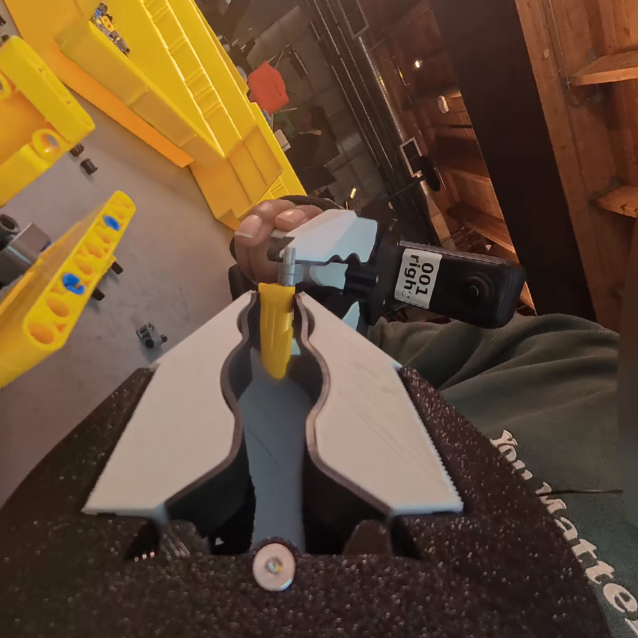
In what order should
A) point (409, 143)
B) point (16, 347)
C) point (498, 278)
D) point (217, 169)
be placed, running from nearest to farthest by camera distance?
1. point (16, 347)
2. point (498, 278)
3. point (217, 169)
4. point (409, 143)

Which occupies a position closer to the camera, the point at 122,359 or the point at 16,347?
the point at 16,347

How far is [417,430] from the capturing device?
0.263 ft

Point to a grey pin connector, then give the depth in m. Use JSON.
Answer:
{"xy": [288, 262], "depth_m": 0.144}

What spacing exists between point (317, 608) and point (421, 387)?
0.06 metres

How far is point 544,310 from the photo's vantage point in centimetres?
487.3

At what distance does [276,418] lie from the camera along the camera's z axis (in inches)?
12.53

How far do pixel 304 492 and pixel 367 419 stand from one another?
0.800 ft

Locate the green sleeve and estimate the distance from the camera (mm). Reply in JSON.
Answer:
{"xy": [558, 488], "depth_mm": 260}

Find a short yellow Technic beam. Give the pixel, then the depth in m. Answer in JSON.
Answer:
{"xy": [276, 331], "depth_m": 0.144}

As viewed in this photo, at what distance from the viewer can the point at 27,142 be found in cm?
10.0

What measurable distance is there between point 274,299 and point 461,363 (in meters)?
0.33

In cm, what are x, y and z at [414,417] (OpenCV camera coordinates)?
(2.1, 2.2, 8.3)

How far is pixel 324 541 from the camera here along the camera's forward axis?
25.7cm

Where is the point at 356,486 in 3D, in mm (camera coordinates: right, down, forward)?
(6, 31, 67)

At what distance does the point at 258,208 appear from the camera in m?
0.20

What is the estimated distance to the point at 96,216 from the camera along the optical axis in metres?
0.10

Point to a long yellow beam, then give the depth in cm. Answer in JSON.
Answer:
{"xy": [43, 312], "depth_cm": 6.4}

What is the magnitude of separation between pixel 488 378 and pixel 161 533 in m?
0.35

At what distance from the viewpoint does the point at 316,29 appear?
469.9cm

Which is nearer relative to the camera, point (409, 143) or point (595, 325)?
point (595, 325)
